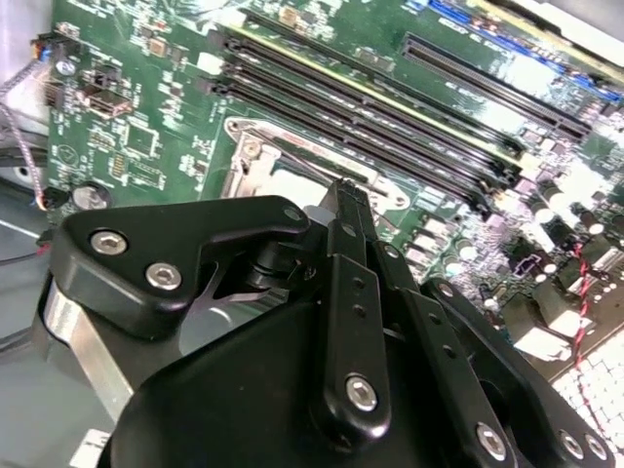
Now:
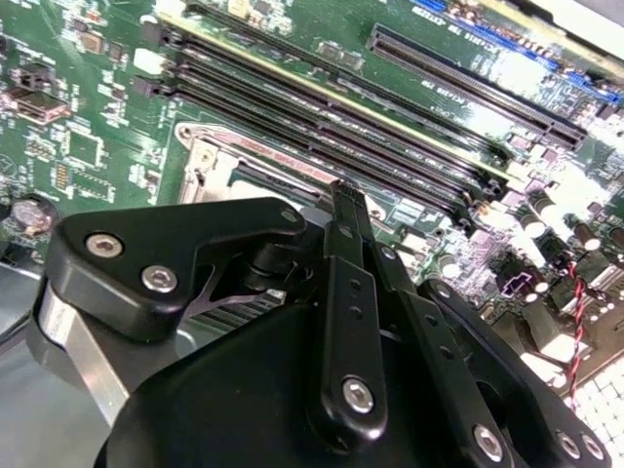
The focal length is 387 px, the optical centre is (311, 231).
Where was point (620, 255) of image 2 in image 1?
[622, 241]
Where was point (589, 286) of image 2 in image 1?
[593, 267]
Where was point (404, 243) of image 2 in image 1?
[425, 227]
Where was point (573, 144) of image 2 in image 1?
[579, 138]
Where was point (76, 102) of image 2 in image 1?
[137, 99]
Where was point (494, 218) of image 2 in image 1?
[508, 204]
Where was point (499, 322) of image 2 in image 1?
[511, 302]
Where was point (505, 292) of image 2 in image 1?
[517, 272]
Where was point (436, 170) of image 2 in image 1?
[456, 161]
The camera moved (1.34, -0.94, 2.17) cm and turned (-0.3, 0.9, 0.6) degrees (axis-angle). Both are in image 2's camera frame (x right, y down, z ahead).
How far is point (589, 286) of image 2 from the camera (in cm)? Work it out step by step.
In image 1: (593, 267)
Lens distortion: small
Without the rotation = (593, 267) rotated by (0.3, -0.9, -0.6) degrees = (584, 262)
Shift in y = 262 - 286 = -24 px
Pixels from centre = 262 - 231 = 31 px
Depth = (focal length × move down - pixels from centre × move ahead) / shift = (387 × (-0.94) - 31 × 2.17) / (-24) = (-363.78 - 67.27) / (-24) = -431.05 / (-24) = 18.0 cm
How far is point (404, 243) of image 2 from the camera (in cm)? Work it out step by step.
In image 1: (425, 227)
Lens distortion: small
Without the rotation = (425, 227) rotated by (0.3, -0.9, -0.6) degrees = (418, 224)
Shift in y = 224 - 243 = -19 px
Pixels from centre = 224 - 231 = -7 px
Depth = (focal length × move down - pixels from centre × move ahead) / shift = (387 × (-0.94) - (-7) × 2.17) / (-19) = (-363.78 - (-15.19)) / (-19) = -348.59 / (-19) = 18.3 cm
